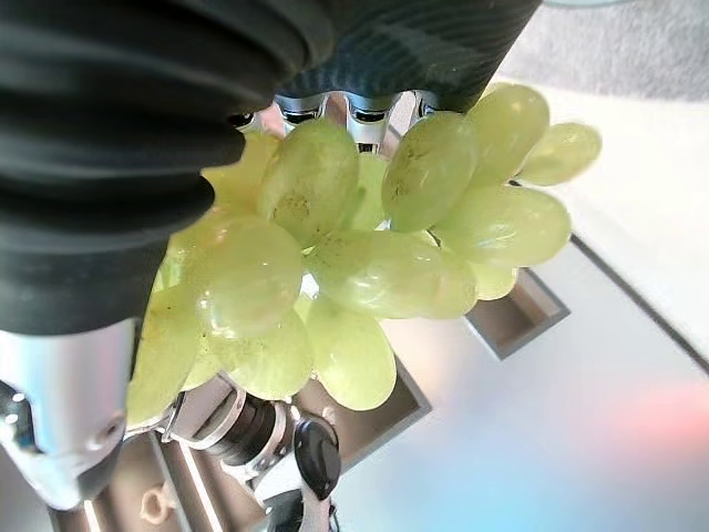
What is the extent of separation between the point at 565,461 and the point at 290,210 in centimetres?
123.6

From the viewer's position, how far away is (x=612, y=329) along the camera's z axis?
3.780 feet

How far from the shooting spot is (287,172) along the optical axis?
0.09 metres

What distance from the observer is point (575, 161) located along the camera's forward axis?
0.377 ft

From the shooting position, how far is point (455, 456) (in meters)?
1.02

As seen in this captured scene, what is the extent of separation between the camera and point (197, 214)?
0.204ft

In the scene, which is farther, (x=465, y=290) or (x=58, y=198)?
(x=465, y=290)

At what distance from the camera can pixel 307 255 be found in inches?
3.97

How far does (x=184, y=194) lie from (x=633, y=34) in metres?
1.14

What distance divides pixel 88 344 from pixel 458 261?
0.09m

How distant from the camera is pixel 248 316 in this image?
0.258 feet

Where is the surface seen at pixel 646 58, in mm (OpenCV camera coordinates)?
(702, -512, 788)

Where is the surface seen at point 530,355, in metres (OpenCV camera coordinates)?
(0.615, 0.226, 1.125)

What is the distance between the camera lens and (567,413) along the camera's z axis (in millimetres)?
1053

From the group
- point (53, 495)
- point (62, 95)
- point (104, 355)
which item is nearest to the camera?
point (62, 95)

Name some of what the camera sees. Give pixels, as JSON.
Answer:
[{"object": "grapes", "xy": [366, 254]}]

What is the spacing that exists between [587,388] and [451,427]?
0.44 meters

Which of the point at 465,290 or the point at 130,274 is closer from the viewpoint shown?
the point at 130,274
